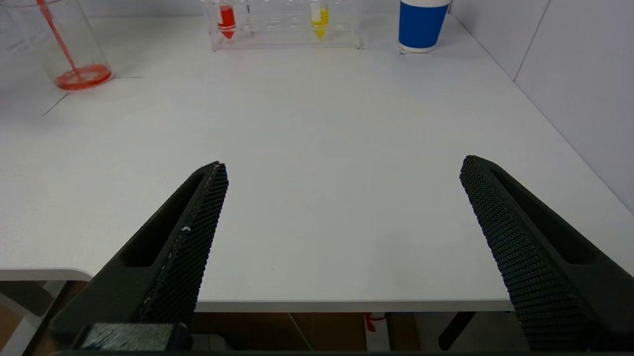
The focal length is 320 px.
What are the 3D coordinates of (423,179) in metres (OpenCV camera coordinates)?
(0.096, -0.002, 0.298)

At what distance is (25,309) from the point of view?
76.7 centimetres

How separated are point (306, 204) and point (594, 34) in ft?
1.038

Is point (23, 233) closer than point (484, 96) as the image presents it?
Yes

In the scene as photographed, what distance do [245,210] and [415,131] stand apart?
0.201 m

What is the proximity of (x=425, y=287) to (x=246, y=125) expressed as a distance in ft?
0.822

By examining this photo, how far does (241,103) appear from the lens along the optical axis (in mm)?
396

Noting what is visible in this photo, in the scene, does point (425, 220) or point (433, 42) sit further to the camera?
point (433, 42)

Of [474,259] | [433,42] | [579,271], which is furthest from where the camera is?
[433,42]

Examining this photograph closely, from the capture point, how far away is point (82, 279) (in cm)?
24.1

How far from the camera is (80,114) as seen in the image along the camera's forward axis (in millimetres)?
386

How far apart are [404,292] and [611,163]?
9.16 inches

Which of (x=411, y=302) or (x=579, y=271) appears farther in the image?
(x=411, y=302)

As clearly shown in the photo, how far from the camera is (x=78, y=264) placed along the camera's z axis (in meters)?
0.238

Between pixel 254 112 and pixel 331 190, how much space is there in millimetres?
156

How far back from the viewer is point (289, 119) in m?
0.370

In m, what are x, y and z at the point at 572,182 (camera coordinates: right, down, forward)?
(0.233, 0.000, 0.293)

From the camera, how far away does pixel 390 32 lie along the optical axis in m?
0.559

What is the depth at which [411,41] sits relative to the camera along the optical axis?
484mm

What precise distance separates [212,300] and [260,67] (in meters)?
0.352

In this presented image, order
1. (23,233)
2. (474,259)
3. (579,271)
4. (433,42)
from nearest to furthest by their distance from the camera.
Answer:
(579,271), (474,259), (23,233), (433,42)

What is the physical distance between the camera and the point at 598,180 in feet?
0.965

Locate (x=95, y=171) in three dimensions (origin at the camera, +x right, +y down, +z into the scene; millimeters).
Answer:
(-219, -11, 312)
